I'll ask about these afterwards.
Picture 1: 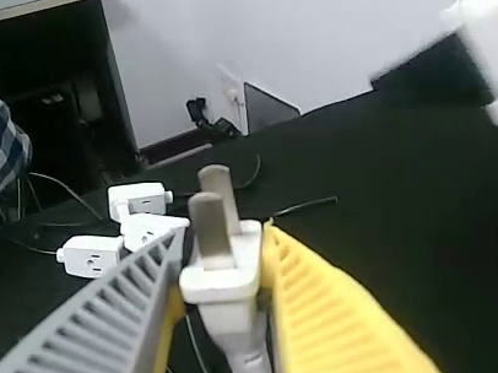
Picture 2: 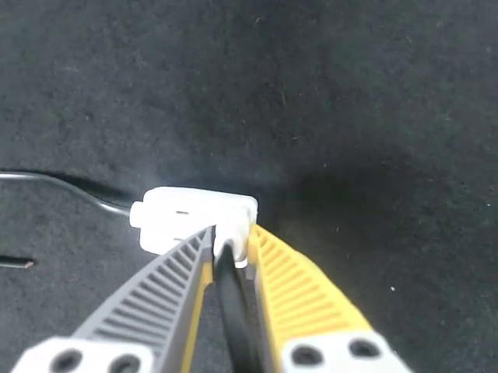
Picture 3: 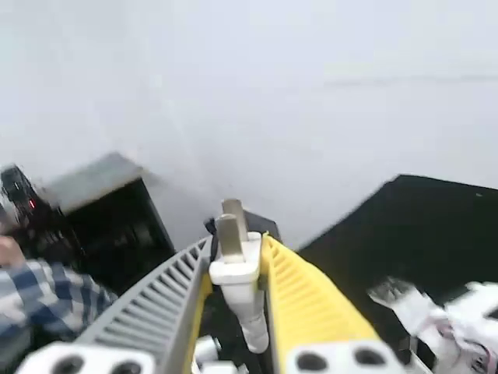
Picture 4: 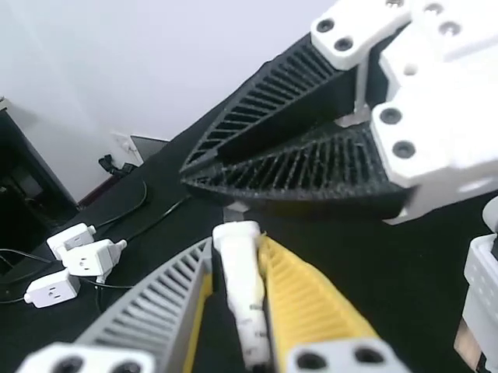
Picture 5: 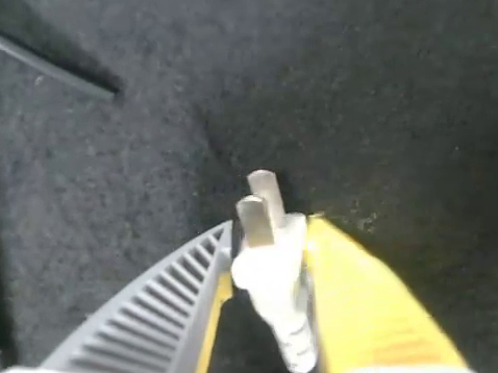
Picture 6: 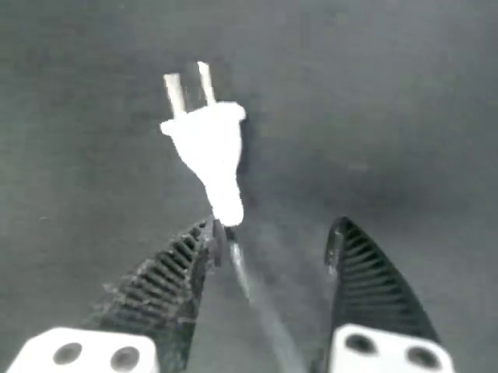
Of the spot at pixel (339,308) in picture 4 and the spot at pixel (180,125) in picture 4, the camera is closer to the spot at pixel (339,308) in picture 4.
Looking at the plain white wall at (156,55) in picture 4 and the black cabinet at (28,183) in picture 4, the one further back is the black cabinet.
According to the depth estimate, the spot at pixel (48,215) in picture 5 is 123 millimetres from the camera.
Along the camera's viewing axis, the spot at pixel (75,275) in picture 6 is 159 millimetres out.
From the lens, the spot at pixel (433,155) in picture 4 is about 99 millimetres away.
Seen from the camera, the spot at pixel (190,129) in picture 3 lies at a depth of 1522 millimetres.
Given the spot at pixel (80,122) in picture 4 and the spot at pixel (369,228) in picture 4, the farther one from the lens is the spot at pixel (80,122) in picture 4.
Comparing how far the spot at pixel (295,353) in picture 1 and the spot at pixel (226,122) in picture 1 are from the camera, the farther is the spot at pixel (226,122) in picture 1.
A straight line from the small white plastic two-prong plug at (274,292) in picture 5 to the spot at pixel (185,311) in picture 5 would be 25 millimetres long.
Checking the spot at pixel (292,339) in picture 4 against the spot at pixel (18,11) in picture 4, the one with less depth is the spot at pixel (292,339) in picture 4.
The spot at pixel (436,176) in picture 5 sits 116 millimetres from the camera.
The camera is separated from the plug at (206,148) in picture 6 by 120 millimetres.
